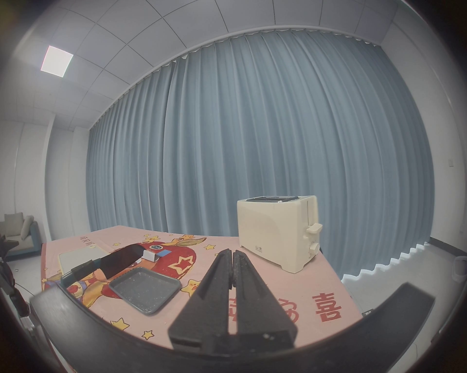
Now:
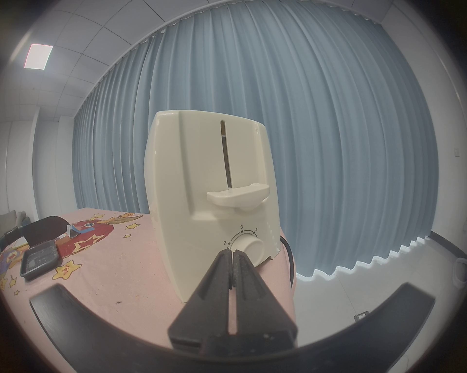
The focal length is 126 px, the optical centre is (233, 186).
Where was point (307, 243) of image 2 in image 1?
hidden
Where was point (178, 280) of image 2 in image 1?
[297, 261]
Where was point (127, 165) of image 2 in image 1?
[155, 185]
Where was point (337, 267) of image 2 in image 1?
[344, 275]
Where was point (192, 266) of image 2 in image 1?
[302, 255]
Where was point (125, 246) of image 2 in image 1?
hidden
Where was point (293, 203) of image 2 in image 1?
hidden
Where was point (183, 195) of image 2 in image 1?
[302, 231]
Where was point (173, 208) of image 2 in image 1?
[300, 235]
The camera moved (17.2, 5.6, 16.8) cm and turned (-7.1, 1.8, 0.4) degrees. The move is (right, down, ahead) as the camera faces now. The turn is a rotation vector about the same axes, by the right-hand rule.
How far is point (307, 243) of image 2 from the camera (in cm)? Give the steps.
In image 1: hidden, so can't triangulate
Depth ~ 76.2 cm
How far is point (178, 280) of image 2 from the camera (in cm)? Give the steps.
In image 1: (297, 261)
Lens distortion: too large to triangulate
Depth ~ 7.8 cm
